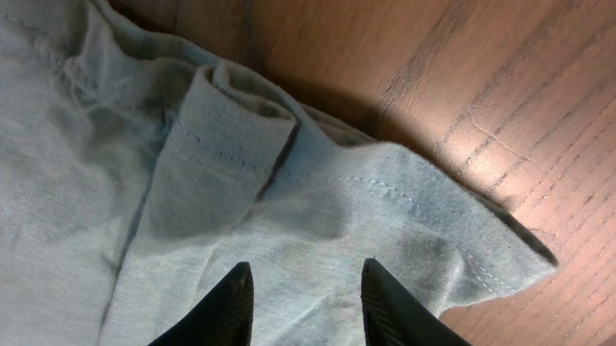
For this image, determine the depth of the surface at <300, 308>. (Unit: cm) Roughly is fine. 13
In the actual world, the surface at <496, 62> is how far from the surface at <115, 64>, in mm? 110
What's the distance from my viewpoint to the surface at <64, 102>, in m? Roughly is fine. 0.10
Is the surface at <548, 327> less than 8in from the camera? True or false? True.
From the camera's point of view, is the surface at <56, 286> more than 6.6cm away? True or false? True.
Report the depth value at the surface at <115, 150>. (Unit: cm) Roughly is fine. 10
